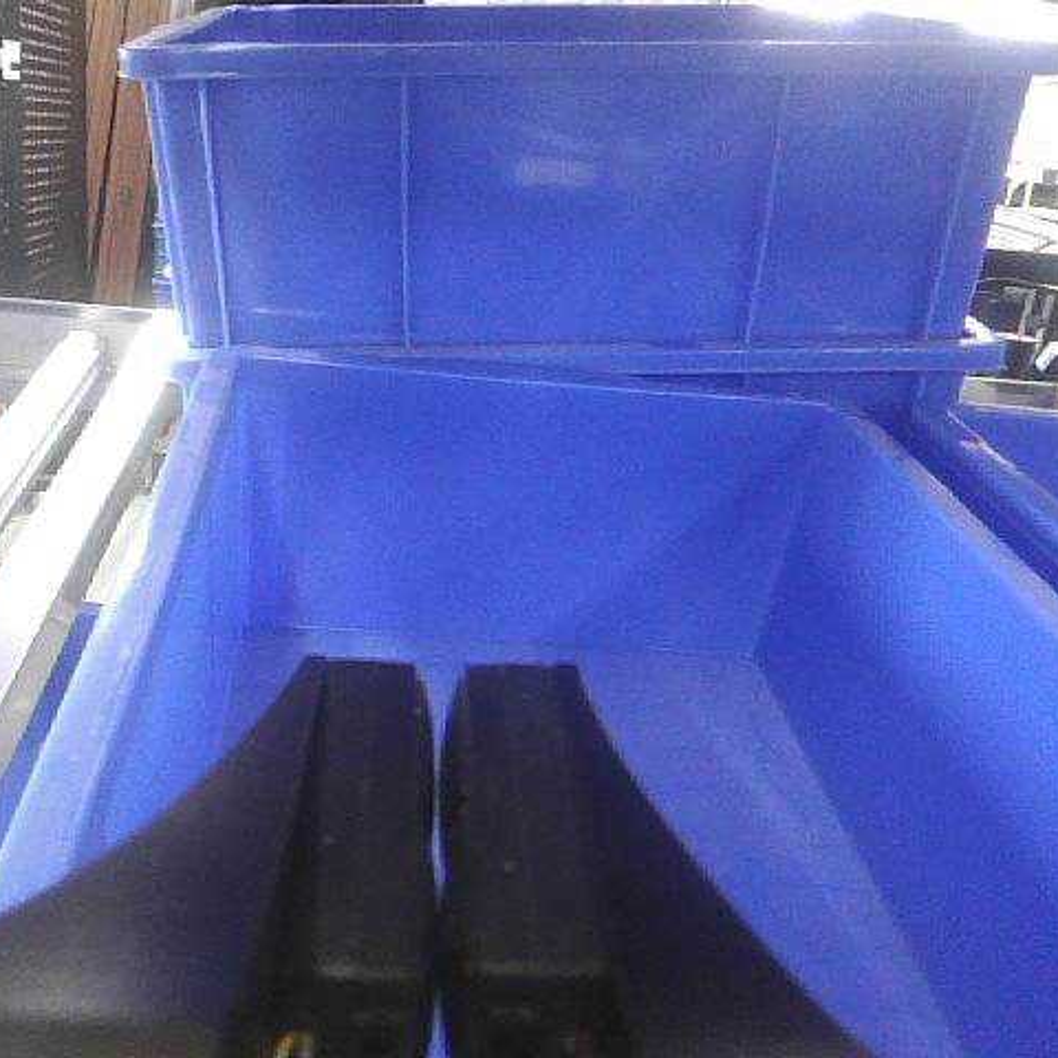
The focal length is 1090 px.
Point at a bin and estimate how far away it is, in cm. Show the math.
Position in the image: (402, 177)
Opposite edges: (159, 179), (999, 179)
Size in pixels = 999 - 159 = 840 px
Real size ≈ 43.0 cm
Distance = focal length * real size / size in pixels = 1090 * 43.0 / 840 = 55.8 cm
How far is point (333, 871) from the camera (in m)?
0.08
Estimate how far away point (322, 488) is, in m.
0.60
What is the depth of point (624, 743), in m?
0.58
